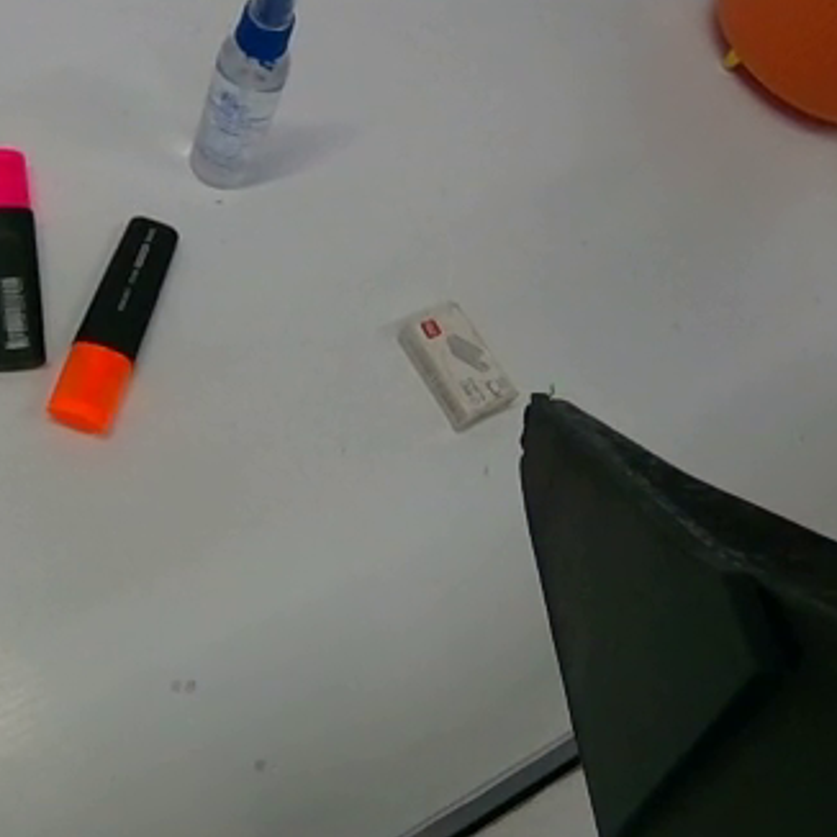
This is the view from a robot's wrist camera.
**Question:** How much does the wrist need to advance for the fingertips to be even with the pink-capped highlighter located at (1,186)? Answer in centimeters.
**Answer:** 23.9 cm

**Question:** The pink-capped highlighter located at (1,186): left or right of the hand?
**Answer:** left

